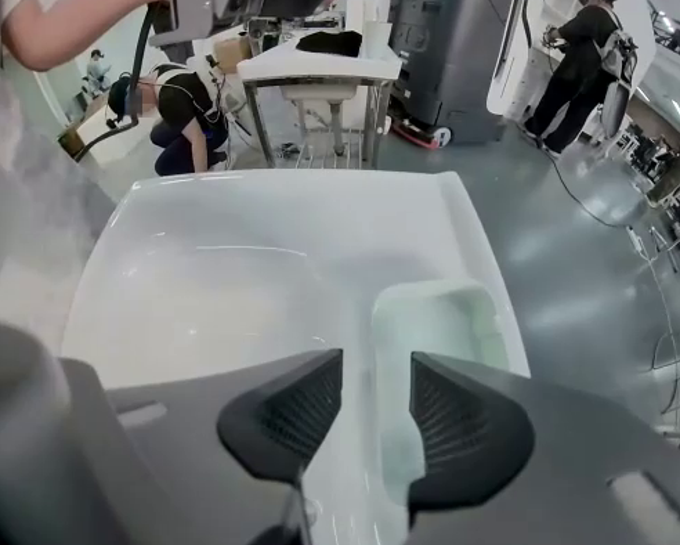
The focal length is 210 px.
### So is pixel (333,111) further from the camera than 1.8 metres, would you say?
no

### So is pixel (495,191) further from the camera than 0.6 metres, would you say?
yes

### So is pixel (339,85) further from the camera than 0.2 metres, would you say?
yes

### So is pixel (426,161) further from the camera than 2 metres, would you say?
no

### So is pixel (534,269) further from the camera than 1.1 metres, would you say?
no

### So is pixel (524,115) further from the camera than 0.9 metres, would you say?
yes

